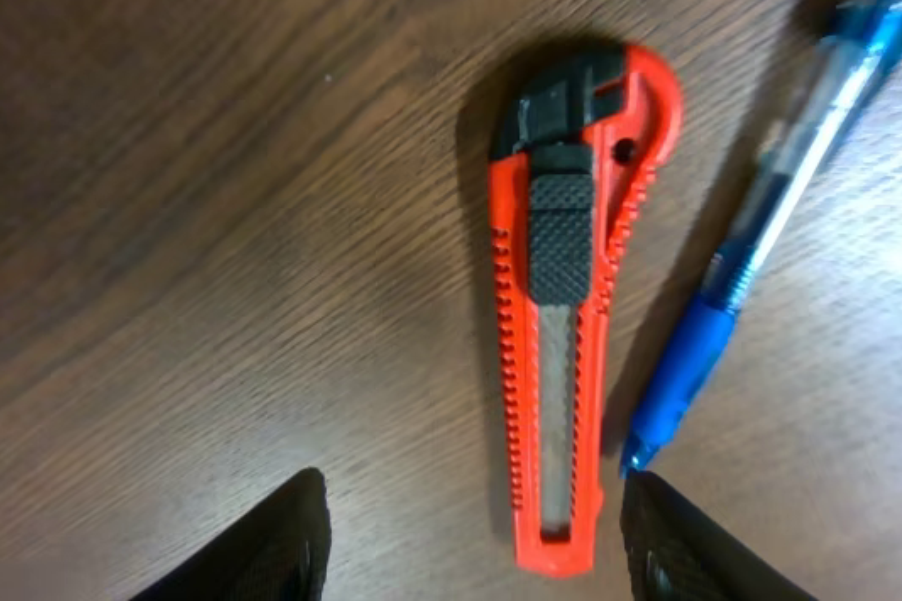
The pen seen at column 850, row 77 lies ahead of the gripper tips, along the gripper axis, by 40 mm.
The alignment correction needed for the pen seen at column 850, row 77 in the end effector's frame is 71 mm right and 66 mm up.
